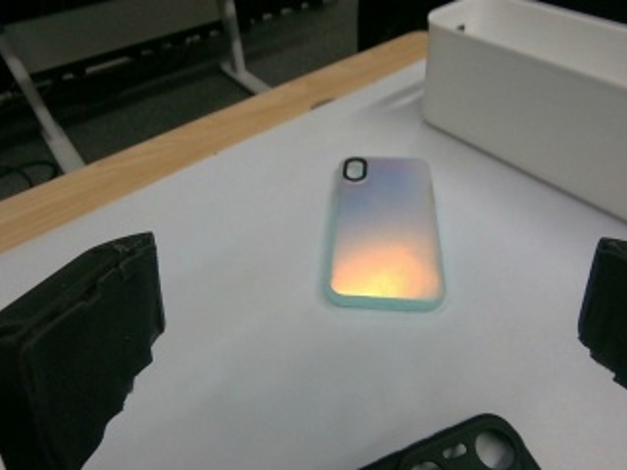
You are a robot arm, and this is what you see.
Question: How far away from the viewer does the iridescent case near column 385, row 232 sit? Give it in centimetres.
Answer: 29.6 cm

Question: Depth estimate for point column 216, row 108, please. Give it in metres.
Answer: 1.708 m

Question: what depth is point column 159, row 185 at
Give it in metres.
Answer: 0.359 m

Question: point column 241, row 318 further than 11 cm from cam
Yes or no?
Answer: yes

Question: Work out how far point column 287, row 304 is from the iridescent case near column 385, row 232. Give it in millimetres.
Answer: 86 mm

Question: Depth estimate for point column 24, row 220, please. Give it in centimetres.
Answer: 36.4 cm

